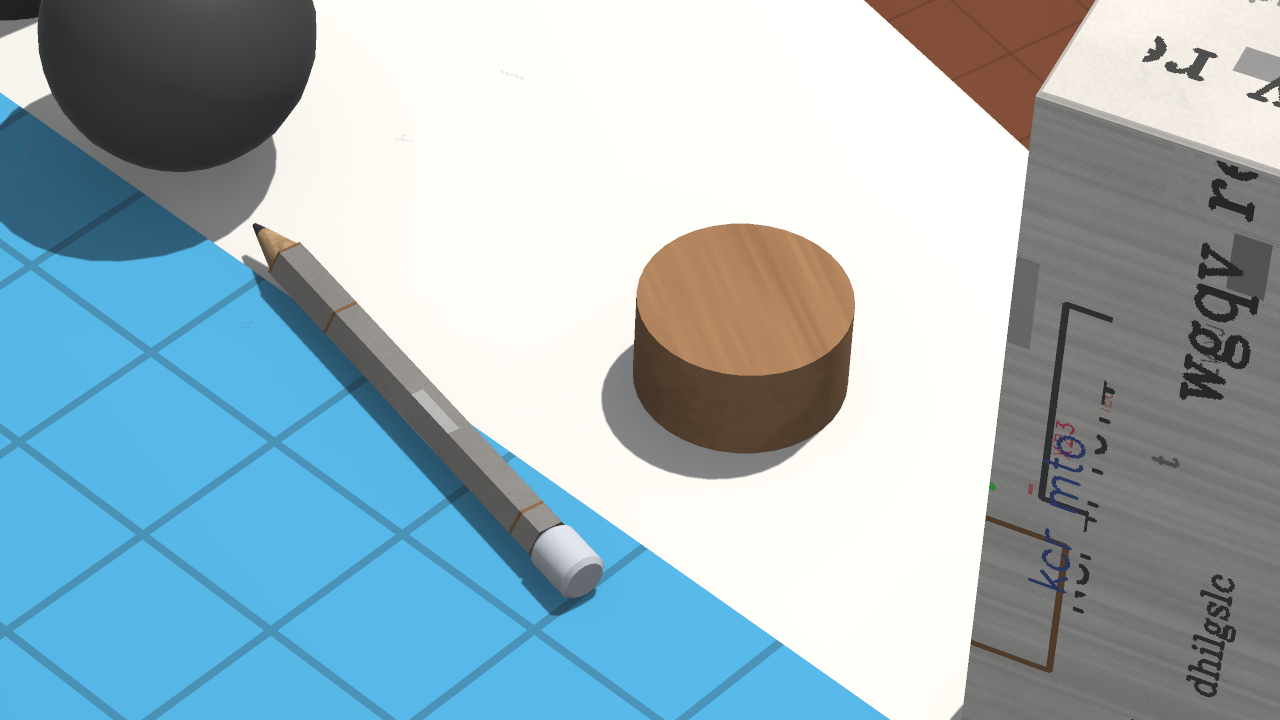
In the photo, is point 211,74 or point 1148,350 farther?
point 211,74

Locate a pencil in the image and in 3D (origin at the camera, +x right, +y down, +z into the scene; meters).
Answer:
[433, 417], at (-0.040, 0.011, 1.018)

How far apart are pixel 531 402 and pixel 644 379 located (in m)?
0.023

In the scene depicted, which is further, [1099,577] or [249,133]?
[249,133]

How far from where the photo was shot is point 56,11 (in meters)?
1.050

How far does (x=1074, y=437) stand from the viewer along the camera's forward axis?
2.934 ft

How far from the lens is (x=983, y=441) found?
103.4cm

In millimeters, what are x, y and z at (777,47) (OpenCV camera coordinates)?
(29, -67, 1116)

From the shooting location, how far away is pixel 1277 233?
2.768ft

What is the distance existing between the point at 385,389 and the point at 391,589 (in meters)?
0.048

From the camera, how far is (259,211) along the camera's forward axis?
3.523 ft

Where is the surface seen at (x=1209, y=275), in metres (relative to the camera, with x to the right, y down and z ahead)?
(0.093, -0.014, 0.856)

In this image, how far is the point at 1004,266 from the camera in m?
1.070

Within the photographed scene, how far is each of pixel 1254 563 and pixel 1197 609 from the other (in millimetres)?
18

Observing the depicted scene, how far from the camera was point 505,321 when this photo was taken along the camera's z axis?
41.47 inches

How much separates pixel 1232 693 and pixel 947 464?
0.125 meters

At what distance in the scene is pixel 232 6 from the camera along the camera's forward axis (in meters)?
1.042

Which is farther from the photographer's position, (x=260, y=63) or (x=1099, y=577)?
(x=260, y=63)
